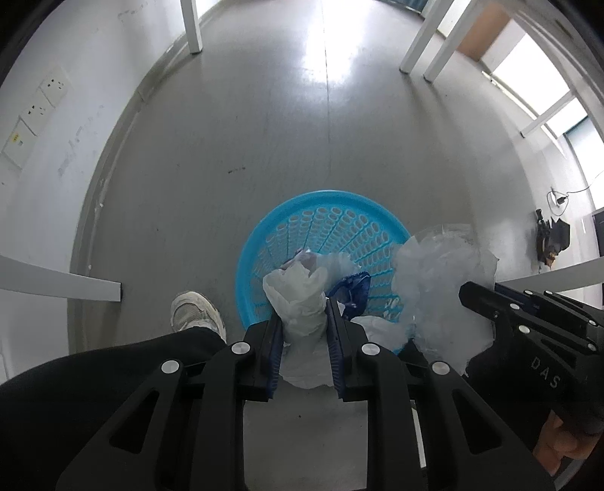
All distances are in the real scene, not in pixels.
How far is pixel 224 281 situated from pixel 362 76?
0.94 meters

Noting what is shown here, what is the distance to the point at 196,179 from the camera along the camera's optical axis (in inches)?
21.71

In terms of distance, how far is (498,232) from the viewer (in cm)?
67.5

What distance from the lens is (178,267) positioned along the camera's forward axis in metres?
0.49

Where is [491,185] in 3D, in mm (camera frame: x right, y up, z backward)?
(804, 278, -730)

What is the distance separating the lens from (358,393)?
64 millimetres

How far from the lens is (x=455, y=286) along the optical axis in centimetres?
13.6

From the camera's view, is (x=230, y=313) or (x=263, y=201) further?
(x=263, y=201)

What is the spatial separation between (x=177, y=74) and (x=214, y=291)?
0.89m

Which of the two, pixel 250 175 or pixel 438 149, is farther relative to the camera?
pixel 438 149

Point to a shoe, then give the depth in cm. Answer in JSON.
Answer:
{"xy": [196, 312], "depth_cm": 41.5}

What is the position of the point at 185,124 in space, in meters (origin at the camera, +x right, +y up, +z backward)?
(-0.382, 0.400, -0.586)

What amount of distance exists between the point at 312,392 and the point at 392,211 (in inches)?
20.44

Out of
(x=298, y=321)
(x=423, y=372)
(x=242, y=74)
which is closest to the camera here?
(x=423, y=372)

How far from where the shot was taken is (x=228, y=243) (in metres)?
0.53

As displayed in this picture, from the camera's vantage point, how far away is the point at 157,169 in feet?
1.78

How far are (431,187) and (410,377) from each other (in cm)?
74.1

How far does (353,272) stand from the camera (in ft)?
1.50
